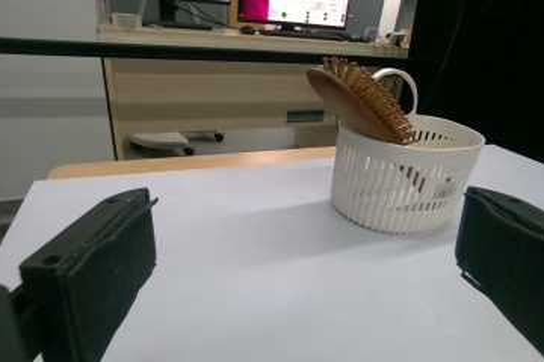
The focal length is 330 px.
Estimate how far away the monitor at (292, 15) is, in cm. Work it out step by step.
Actual span ≈ 61.6 cm
Endpoints: (238, 15), (348, 15)
Apparent span = 348 − 238 = 110 px
Depth = focal length × actual span / apparent span = 330 × 61.6 / 110 = 184.8 cm
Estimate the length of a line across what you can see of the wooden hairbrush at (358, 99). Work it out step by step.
Actual span ≈ 10.8 cm
Endpoints: (323, 64), (403, 144)
Apparent span = √((403 − 323)² + (144 − 64)²) = 113 px
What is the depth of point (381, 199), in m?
0.332
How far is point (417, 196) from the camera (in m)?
0.326
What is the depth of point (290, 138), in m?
2.456
